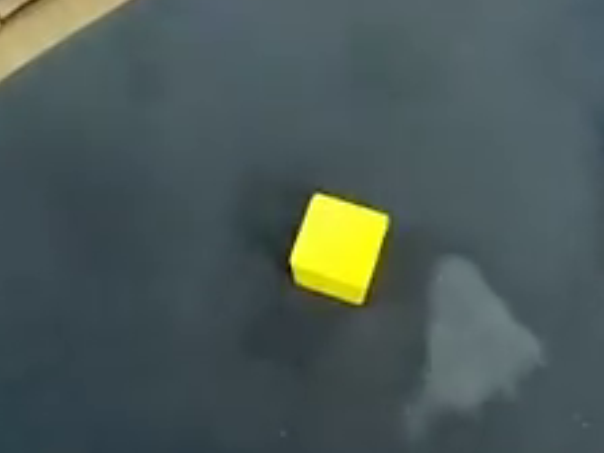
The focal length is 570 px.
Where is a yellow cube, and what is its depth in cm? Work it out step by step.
Position in the image: (341, 241)
Opposite edges: (297, 234), (376, 261)
Size in pixels = sqrt((376 - 297)^2 + (261 - 234)^2) = 83 px
Real size: about 3.1 cm
Depth = focal length * real size / size in pixels = 570 * 3.1 / 83 = 21.3 cm
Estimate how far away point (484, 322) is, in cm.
22.8
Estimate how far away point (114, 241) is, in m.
0.25
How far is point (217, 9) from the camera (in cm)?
27.9
